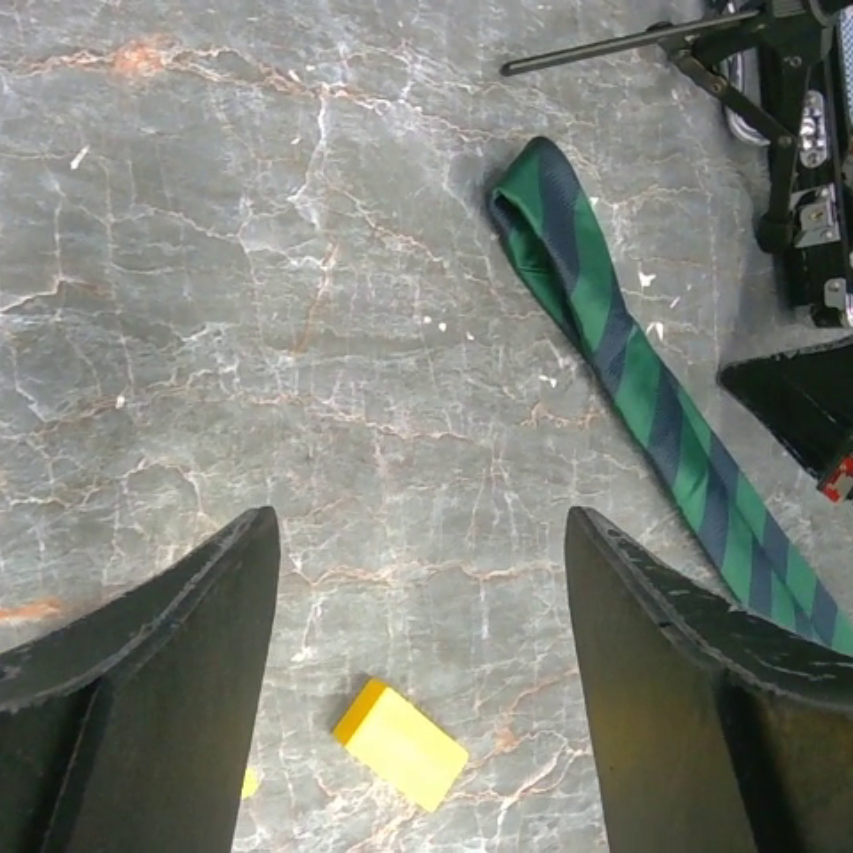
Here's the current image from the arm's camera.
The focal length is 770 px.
Cropping away the upper part of the picture bit by bit, which of the dark green-and-navy plaid fabric necktie or the yellow block located at column 395, row 741 is the last to remain?
Options: the dark green-and-navy plaid fabric necktie | the yellow block
-> the yellow block
Which has fewer pixel columns between it and the image's left edge: the dark green-and-navy plaid fabric necktie or the yellow block located at column 395, row 741?
Options: the yellow block | the dark green-and-navy plaid fabric necktie
-> the yellow block
From the camera's spot, on which side of the yellow block located at column 395, row 741 should I tell someone to look for the dark green-and-navy plaid fabric necktie, right or left?
Options: left | right
-> right
Counting pixel rows from the top of the image, which of the dark green-and-navy plaid fabric necktie or the yellow block located at column 395, row 741 has the lower row index?
Options: the dark green-and-navy plaid fabric necktie | the yellow block
-> the dark green-and-navy plaid fabric necktie
